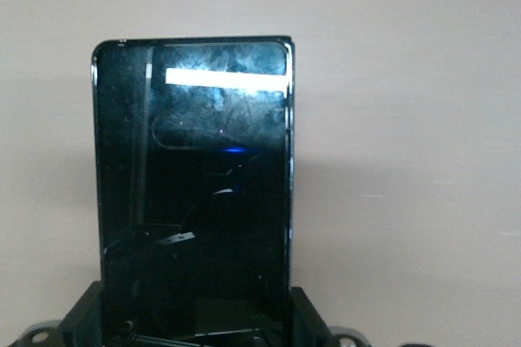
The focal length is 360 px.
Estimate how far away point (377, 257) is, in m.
0.20
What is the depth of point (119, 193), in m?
0.13
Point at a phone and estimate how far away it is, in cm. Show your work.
Pixel: (195, 112)
Edge pixels: (99, 212), (290, 212)
Apparent span = 290 - 99 = 191 px
Actual span ~ 6.9 cm
Depth = focal length * actual span / apparent span = 360 * 6.9 / 191 = 13.0 cm
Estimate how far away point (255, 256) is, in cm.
12.8
